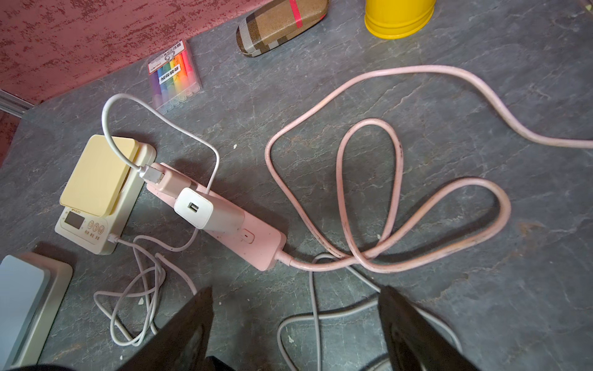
### From the viewpoint of someone looking out from the camera, is the pink adapter at (167, 180) on their right or left?
A) left
B) right
A)

### A person facing the same way as the camera: which side of the pink power strip at (257, 238) is the pink adapter at (167, 180) on for them, left or right?
A) right
B) left
B)

